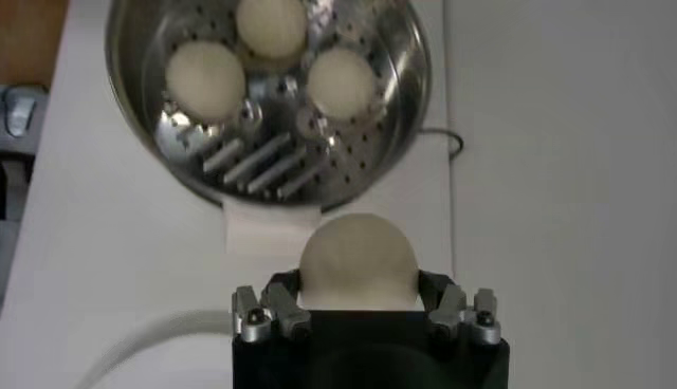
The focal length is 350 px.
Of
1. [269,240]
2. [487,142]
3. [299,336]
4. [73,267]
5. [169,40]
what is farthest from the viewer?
[487,142]

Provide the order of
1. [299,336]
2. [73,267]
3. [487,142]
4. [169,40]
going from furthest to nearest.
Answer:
[487,142] > [73,267] > [169,40] > [299,336]

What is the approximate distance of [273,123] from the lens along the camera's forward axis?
0.383m

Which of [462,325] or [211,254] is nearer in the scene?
[462,325]

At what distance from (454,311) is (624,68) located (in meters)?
0.828

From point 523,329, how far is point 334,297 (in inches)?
18.69

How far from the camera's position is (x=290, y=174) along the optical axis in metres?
0.376

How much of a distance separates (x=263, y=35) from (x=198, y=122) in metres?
0.114

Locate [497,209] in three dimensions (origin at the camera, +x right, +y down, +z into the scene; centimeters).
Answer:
(26.2, 2.3, 58.3)

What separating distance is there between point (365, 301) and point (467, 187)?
1.394ft

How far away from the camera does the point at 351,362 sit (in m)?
0.131

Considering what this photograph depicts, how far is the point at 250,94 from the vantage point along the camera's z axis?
383 mm

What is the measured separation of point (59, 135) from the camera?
0.467 metres

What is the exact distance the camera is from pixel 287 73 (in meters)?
0.395

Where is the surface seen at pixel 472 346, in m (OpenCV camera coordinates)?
(0.056, 0.064, 0.147)

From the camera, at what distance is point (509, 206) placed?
0.589 metres

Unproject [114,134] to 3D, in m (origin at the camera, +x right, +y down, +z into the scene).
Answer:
(-0.319, -0.086, 0.481)

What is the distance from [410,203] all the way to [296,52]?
0.938 ft

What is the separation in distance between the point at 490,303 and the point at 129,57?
14.43 inches

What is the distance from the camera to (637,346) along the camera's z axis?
588mm

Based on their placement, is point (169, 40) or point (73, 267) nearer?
point (169, 40)

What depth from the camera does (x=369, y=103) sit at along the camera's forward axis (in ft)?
1.282
